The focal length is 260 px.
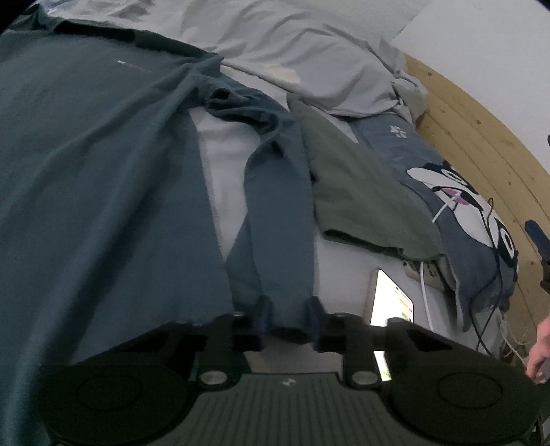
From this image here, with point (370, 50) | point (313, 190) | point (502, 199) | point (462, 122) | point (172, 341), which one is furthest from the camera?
point (370, 50)

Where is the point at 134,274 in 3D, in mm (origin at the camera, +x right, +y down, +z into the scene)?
(-87, 19, 125)

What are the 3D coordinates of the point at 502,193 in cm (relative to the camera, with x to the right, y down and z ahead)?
(65.6, -14.5, 57.4)

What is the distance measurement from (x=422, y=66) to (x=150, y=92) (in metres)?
1.141

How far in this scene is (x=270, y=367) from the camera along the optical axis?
5.66 inches

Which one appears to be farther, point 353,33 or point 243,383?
point 353,33

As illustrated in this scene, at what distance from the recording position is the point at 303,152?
0.297m

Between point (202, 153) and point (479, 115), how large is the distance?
3.045ft

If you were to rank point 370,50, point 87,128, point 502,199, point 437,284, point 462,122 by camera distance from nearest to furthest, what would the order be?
point 87,128 → point 437,284 → point 502,199 → point 462,122 → point 370,50

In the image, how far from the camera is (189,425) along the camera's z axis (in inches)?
1.59

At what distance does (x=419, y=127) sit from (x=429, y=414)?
1.053 meters

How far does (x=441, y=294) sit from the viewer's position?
370mm

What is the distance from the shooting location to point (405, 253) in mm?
314

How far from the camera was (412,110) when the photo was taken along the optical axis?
2.406 ft

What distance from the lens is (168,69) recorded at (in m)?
0.285

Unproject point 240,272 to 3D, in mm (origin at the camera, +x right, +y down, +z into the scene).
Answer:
(-32, 21, 168)

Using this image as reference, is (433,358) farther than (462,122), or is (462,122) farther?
(462,122)

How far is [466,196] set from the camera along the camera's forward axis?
1.424 feet

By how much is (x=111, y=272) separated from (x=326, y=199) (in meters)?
0.215

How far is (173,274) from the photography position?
0.139 metres

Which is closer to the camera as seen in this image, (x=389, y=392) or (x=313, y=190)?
(x=389, y=392)

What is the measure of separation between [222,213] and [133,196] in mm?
71

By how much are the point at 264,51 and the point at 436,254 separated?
639mm
